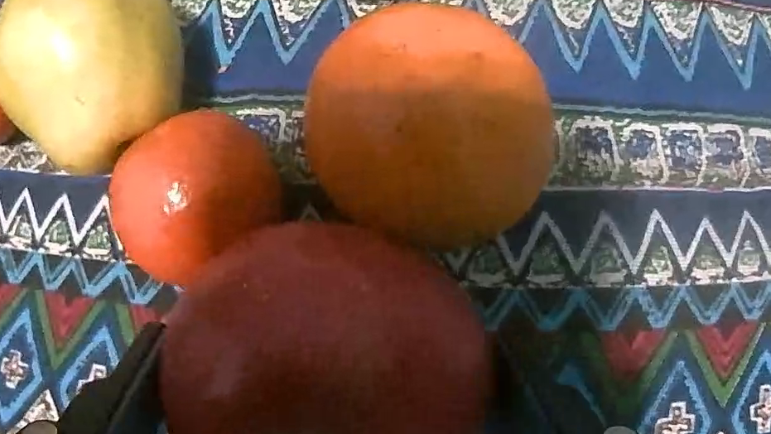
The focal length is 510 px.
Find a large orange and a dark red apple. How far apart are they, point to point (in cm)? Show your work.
Large orange: at (427, 110), depth ≈ 10.5 cm
Dark red apple: at (326, 372), depth ≈ 8.1 cm
Offset across the image ≈ 5.2 cm
Depth offset = 10.5 − 8.1 = 2.4 cm
Straight-line distance = √(offset across the image² + depth offset²) = √(5.2² + 2.4²) = 5.7 cm
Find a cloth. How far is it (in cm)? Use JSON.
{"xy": [735, 260], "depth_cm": 12.5}
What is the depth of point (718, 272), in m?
0.126
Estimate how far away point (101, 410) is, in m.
0.078
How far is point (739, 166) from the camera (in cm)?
13.3
